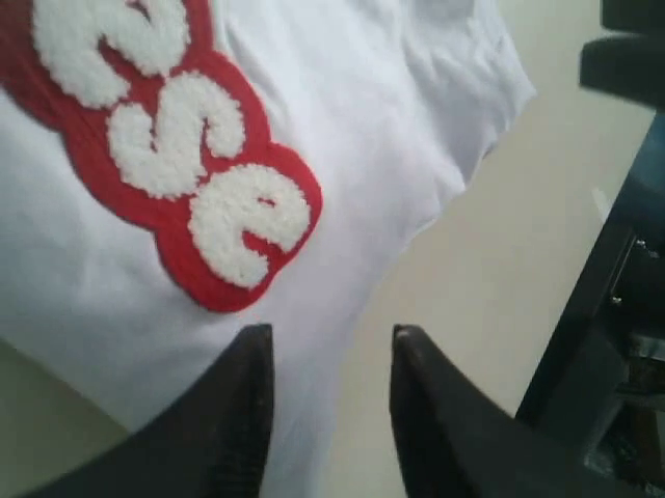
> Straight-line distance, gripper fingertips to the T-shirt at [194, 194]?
8 centimeters
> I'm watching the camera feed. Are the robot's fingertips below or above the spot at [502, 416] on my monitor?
above
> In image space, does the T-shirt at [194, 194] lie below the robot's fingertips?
no
